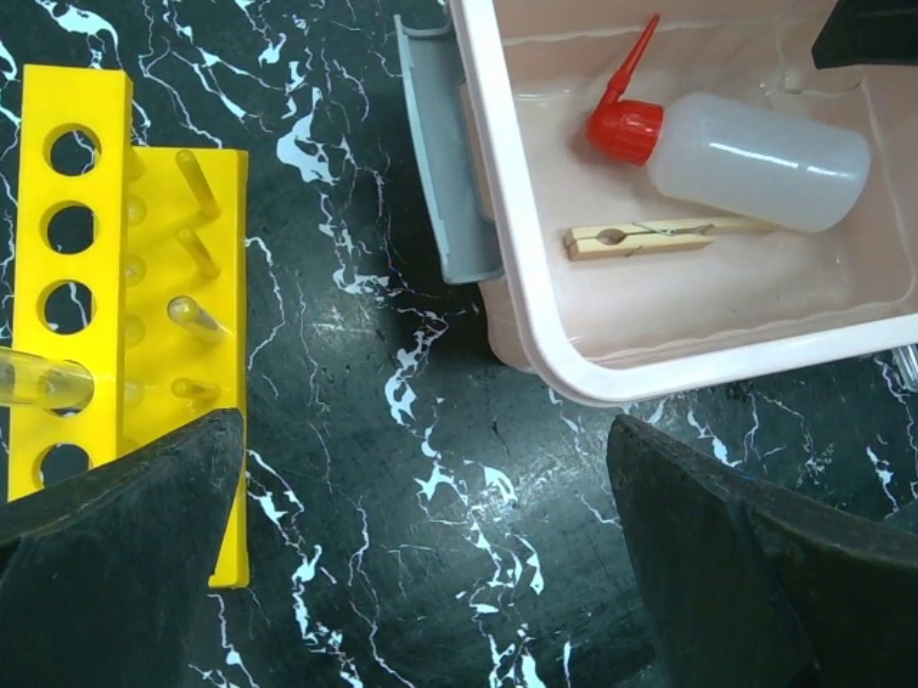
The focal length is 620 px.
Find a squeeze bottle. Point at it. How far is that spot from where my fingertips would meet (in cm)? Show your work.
Where the fingertips would meet: pixel (422, 424), depth ≈ 14.9 cm
Squeeze bottle: pixel (770, 165), depth ≈ 33.3 cm
Forward = object depth - fingertip depth = 33.3 - 14.9 = 18.4 cm
Right of the fingertips ≈ 18.6 cm
Down from the fingertips ≈ -11.8 cm
Straight-line distance = sqrt(forward^2 + right^2 + down^2) = sqrt(18.4^2 + 18.6^2 + (-11.8)^2) = 28.7 cm
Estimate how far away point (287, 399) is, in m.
0.339
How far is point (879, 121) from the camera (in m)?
0.355
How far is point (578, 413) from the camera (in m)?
0.365
